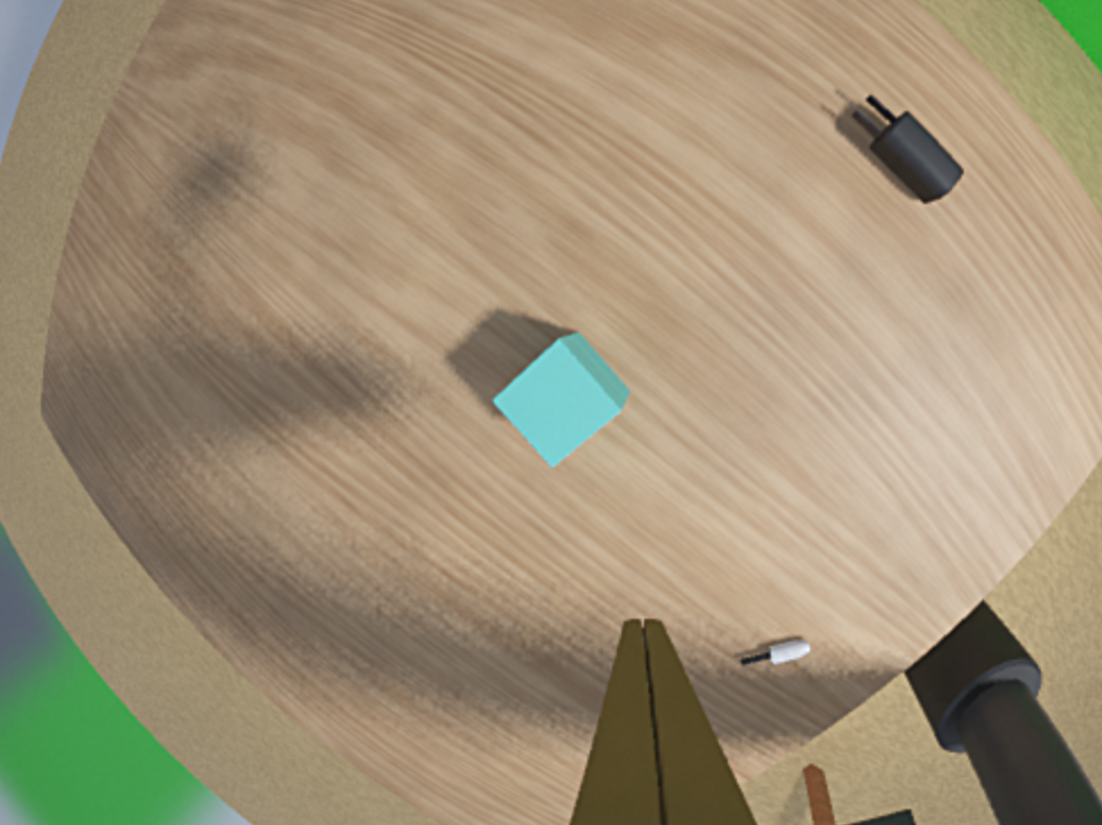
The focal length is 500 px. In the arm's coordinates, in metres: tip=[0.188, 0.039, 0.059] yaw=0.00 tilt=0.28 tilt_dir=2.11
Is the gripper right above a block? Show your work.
Block: at (563, 397)
Going straight down, the gripper lands at: (658, 453)
Offset right in the image ≈ -0.036 m
Offset up in the image ≈ 0.034 m
Image right, in the arm's axes = (cos(yaw), sin(yaw)) = (cos(0.00), sin(0.00)) = (1.000, 0.000)
Image up, in the arm's axes = (-sin(yaw), cos(yaw)) = (0.000, 1.000)
Move = offset right × image right + offset up × image up = -0.036 × (1.000, 0.000) + 0.034 × (0.000, 1.000) = (-0.036, 0.034) m
New position = tip + move = (0.188, 0.039) + (-0.036, 0.034) = (0.152, 0.073) m
Length of the move = √((-0.036)² + 0.034²) = 0.050 m
Lined up (within 0.02 m)? 0.050 ≥ 0.02, so no
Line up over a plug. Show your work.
Plug: at (781, 653)
Going straight down, the gripper lands at: (658, 453)
Offset right in the image ≈ 0.080 m
Offset up in the image ≈ -0.108 m
Image right, in the arm's axes = (cos(yaw), sin(yaw)) = (cos(0.00), sin(0.00)) = (1.000, 0.000)
Image up, in the arm's axes = (-sin(yaw), cos(yaw)) = (0.000, 1.000)
Move = offset right × image right + offset up × image up = 0.080 × (1.000, 0.000) + (-0.108) × (0.000, 1.000) = (0.080, -0.108) m
New position = tip + move = (0.188, 0.039) + (0.080, -0.108) = (0.268, -0.069) m
Length of the move = √(0.080² + (-0.108)²) = 0.134 m
Lined up already (within 0.02 m)? 0.134 ≥ 0.02, so no
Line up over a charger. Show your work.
Charger: at (912, 152)
Going straight down, the gripper lands at: (658, 453)
Offset right in the image ≈ 0.107 m
Offset up in the image ≈ 0.150 m
Image right, in the arm's axes = (cos(yaw), sin(yaw)) = (cos(0.00), sin(0.00)) = (1.000, 0.000)
Image up, in the arm's axes = (-sin(yaw), cos(yaw)) = (0.000, 1.000)
Move = offset right × image right + offset up × image up = 0.107 × (1.000, 0.000) + 0.150 × (0.000, 1.000) = (0.107, 0.150) m
New position = tip + move = (0.188, 0.039) + (0.107, 0.150) = (0.295, 0.189) m
Length of the move = √(0.107² + 0.150²) = 0.184 m
Lined up already (within 0.02 m)? 0.184 ≥ 0.02, so no
